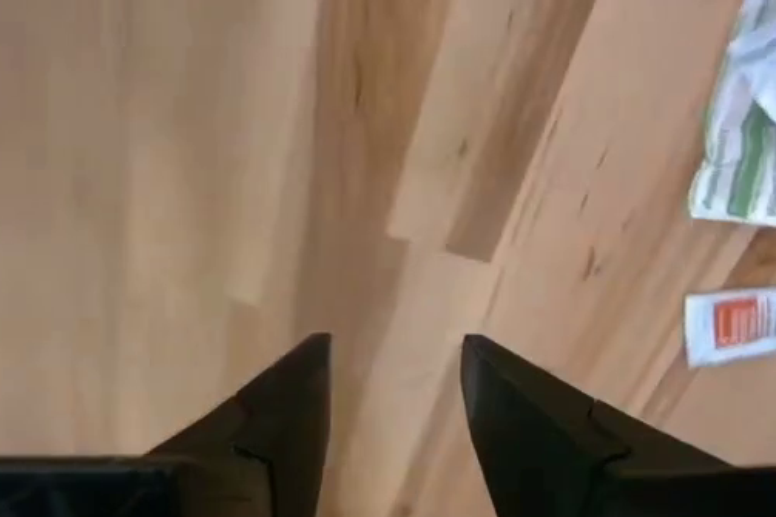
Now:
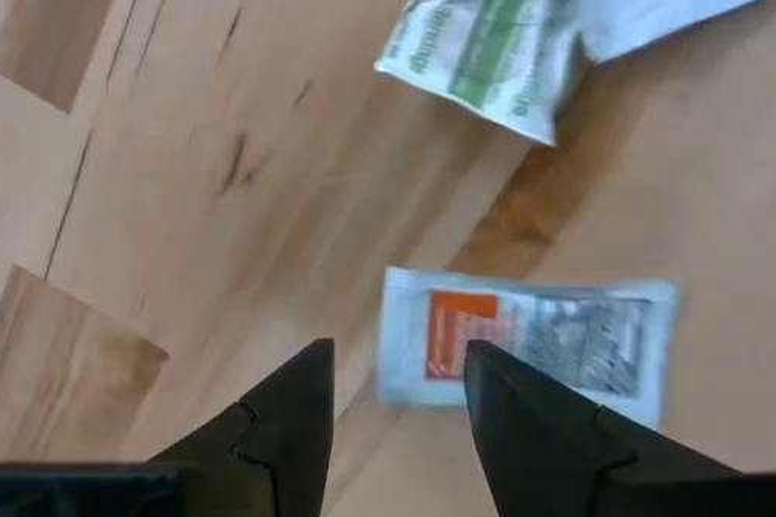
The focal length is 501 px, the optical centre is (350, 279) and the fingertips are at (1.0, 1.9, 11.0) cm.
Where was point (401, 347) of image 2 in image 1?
[699, 334]
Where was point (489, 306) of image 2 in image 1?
[752, 303]
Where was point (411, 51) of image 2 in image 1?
[702, 198]
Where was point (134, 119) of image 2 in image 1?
[528, 257]
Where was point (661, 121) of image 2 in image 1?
out of view
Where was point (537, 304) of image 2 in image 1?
out of view
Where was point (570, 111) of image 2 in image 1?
out of view
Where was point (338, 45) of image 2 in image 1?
[646, 197]
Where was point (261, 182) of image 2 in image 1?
[605, 271]
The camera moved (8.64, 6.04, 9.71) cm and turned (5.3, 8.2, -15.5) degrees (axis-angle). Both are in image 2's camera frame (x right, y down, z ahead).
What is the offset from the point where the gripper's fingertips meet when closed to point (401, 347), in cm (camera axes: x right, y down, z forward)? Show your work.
Match in image 1: (699, 334)
Lens distortion: small
With the camera's turn undone = (699, 334) rotated by (-5.3, -8.2, 15.5) degrees = (578, 452)
Parallax in x = 578 - 401 = 177 px
Pixels from centre = 578 - 350 = 228 px
Depth = (focal length × move right - pixels from centre × move ahead) / parallax = (501 × 8.64 - 228 × 9.71) / 177 = (4328.64 - 2213.88) / 177 = 2114.76 / 177 = 11.9 cm
Right of the camera = (x - centre x) × depth / focal length = (401 - 350) × 11.9 / 501 = 1.2 cm
Down from the camera = (y - centre y) × depth / focal length = (347 - 279) × 11.9 / 501 = 1.6 cm
From the fingertips = (right, down, depth) - fingertips = (1.2, 1.6, 11.9) - (1.0, 1.9, 11.0) = (0.2, -0.3, 0.9) cm
If I closed now, would that point be between the fingertips? maybe
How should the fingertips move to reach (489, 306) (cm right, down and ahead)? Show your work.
Match in image 1: (752, 303)
Lens distortion: small
With the camera's turn undone = (752, 303) rotated by (-5.3, -8.2, 15.5) degrees = (627, 435)
Parallax in x = 627 - 489 = 138 px
Pixels from centre = 627 - 350 = 277 px
Depth = (focal length × move right - pixels from centre × move ahead) / parallax = (501 × 8.64 - 277 × 9.71) / 138 = (4328.64 - 2689.67) / 138 = 1638.97 / 138 = 11.9 cm
Right of the camera = (x - centre x) × depth / focal length = (489 - 350) × 11.9 / 501 = 3.3 cm
Down from the camera = (y - centre y) × depth / focal length = (306 - 279) × 11.9 / 501 = 0.6 cm
From the fingertips = (right, down, depth) - fingertips = (3.3, 0.6, 11.9) - (1.0, 1.9, 11.0) = (2.3, -1.3, 0.9) cm
If I closed now, would that point be between the fingertips? maybe
